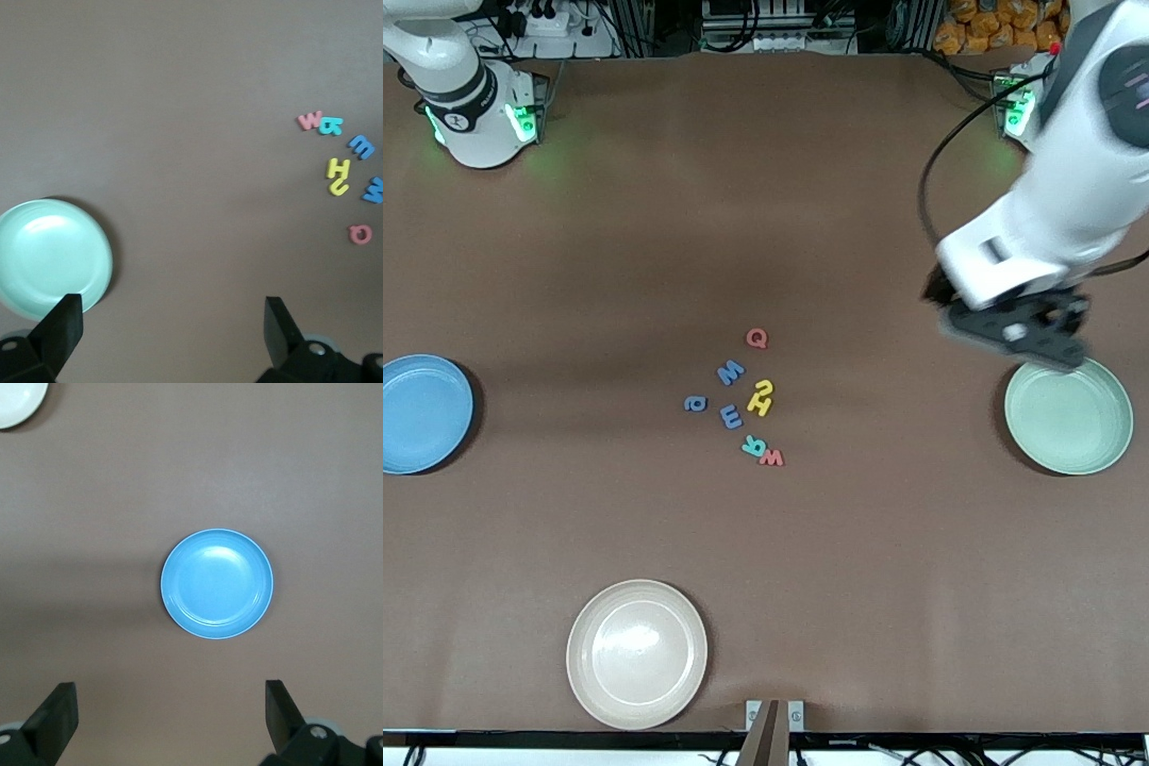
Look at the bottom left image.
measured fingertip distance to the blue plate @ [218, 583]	420 mm.
